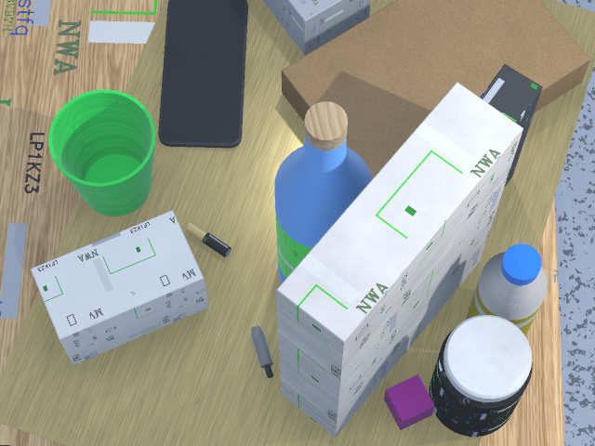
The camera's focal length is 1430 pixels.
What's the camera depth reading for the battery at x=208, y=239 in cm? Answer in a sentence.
The battery at x=208, y=239 has a depth from the camera of 127 cm.
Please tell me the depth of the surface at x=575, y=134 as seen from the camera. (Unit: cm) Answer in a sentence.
The depth at the surface at x=575, y=134 is 209 cm.
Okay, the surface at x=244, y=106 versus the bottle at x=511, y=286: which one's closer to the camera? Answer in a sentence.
Of the surface at x=244, y=106 and the bottle at x=511, y=286, nearest the camera position is the bottle at x=511, y=286.
